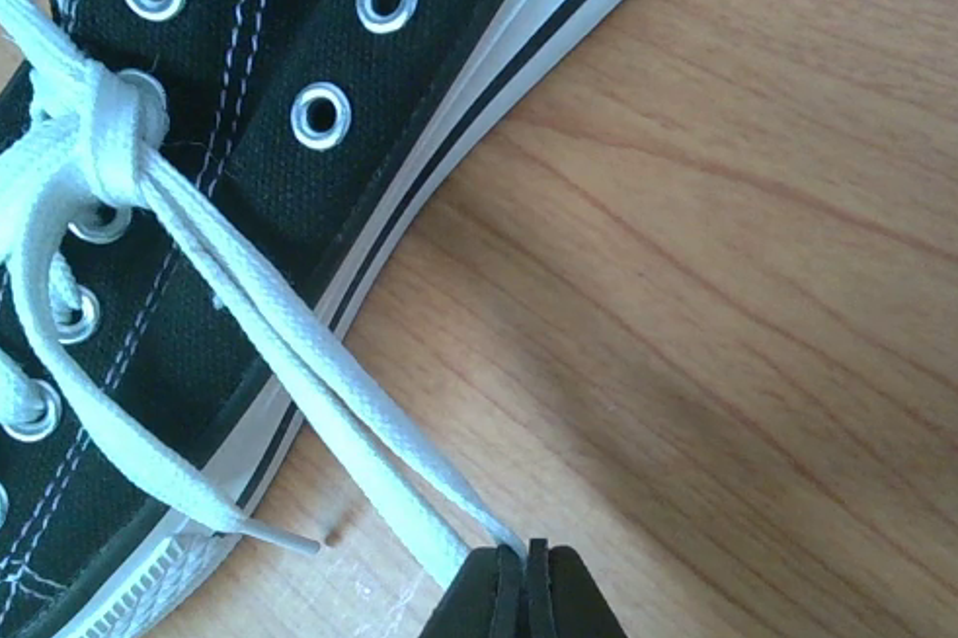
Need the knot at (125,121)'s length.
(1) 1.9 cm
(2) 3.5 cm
(1)
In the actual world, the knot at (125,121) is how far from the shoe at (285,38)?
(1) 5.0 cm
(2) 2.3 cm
(2)
